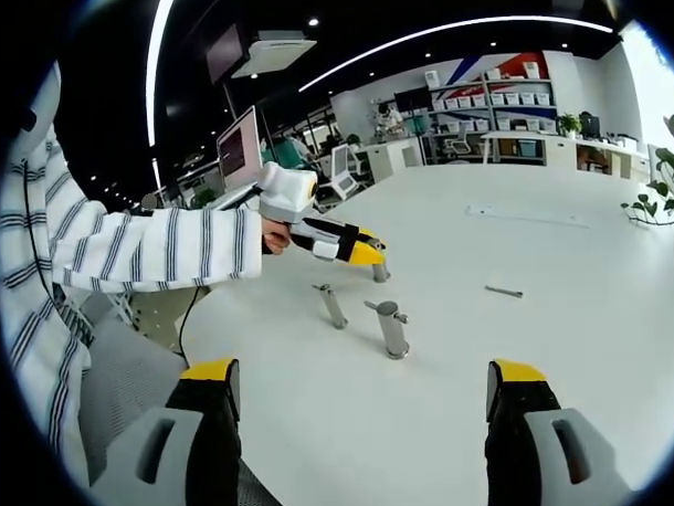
[request] Would you say pixel (524, 388) sits under 15 centimetres away from the camera? Write 1 for yes and 0 for no.
[reply] 1
[request] How far from the camera would you say pixel (271, 433) is?
[reply] 17.5 centimetres
[request] What's the depth to pixel (364, 212)?
[reply] 65.5 centimetres
[request] Taking pixel (374, 441) as the closer one, how much farther is pixel (413, 275)?
[reply] 18.7 centimetres
[request] quick check: pixel (355, 198) or pixel (250, 303) closer to cam?
[reply] pixel (250, 303)
[request] How far from pixel (524, 388) is pixel (271, 433)?
[reply] 22.0 centimetres
